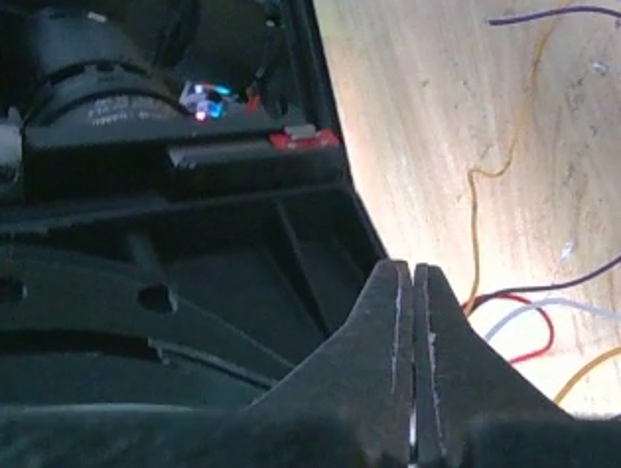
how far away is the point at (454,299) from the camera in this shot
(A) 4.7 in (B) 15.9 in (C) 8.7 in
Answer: A
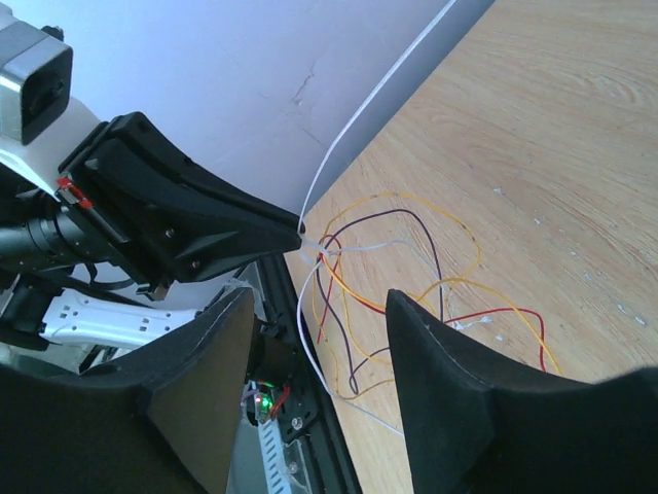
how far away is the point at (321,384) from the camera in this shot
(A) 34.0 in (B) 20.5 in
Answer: B
